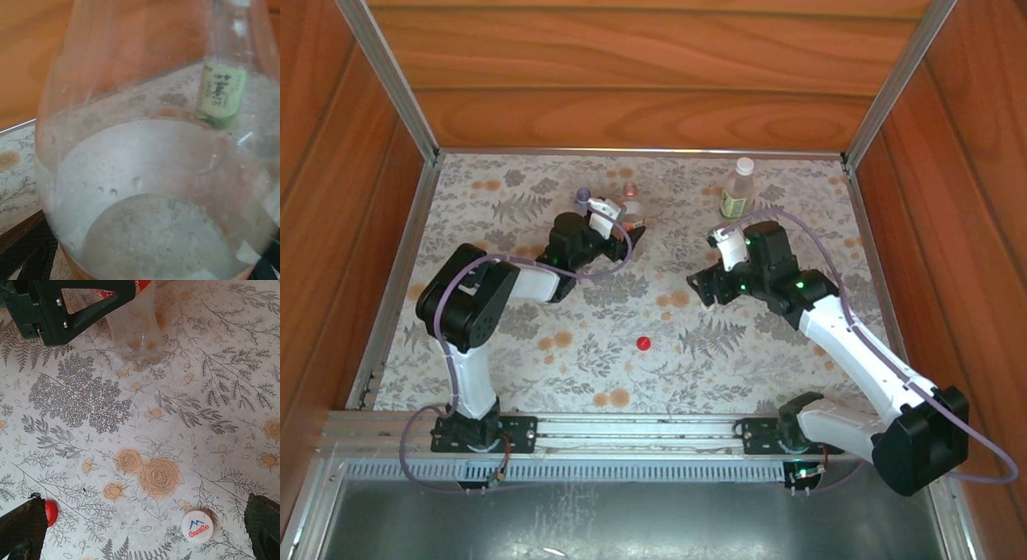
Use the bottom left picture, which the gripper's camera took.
**Question:** Edge to edge, how wide is the white cap at (197, 527), in cm?
**Answer:** 3.1

